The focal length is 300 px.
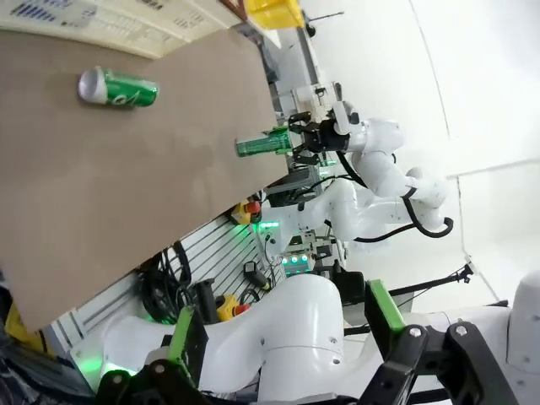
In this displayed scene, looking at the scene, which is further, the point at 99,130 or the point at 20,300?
the point at 99,130

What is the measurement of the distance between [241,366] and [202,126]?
1.677ft

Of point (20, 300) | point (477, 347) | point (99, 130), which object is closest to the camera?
point (477, 347)

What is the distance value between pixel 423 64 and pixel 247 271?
4413mm

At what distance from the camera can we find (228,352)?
391mm

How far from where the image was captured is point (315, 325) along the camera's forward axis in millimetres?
380

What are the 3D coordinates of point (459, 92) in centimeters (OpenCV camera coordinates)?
(278.4, -191.1, 376.7)

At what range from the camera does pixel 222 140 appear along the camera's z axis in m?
0.75

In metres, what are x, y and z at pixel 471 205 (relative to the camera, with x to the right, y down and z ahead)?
(3.179, -0.212, 4.260)

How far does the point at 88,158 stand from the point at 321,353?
1.314 ft

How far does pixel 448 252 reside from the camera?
4.59 m

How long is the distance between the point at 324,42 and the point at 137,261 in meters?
4.73

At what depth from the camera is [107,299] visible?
48.3cm

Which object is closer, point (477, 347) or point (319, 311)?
point (477, 347)

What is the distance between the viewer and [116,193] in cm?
40.1

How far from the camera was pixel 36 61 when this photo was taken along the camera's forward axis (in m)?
0.26

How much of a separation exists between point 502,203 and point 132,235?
211.58 inches

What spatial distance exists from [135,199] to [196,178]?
19.0 cm

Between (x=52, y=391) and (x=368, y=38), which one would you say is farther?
(x=368, y=38)

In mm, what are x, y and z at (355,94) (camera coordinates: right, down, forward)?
(1219, -1885, 4287)

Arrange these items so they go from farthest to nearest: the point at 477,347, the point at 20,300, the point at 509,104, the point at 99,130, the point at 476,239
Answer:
1. the point at 476,239
2. the point at 509,104
3. the point at 99,130
4. the point at 20,300
5. the point at 477,347

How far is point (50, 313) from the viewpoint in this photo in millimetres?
268

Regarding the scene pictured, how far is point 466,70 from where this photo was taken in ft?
11.84
